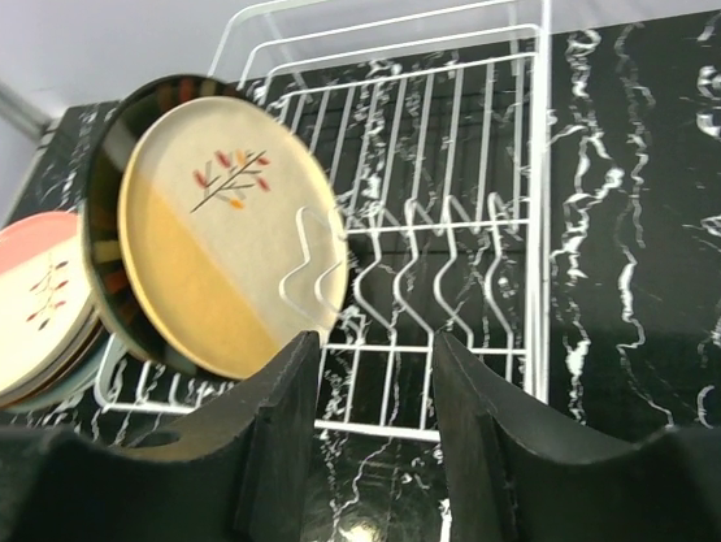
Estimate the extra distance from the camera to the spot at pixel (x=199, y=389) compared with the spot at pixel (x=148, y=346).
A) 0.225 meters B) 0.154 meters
B

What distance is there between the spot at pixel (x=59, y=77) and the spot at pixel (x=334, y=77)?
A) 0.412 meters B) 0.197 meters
A

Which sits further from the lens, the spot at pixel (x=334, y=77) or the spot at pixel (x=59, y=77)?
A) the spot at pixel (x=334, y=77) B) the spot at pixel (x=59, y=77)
B

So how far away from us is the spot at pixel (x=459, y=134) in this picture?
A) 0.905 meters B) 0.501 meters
B

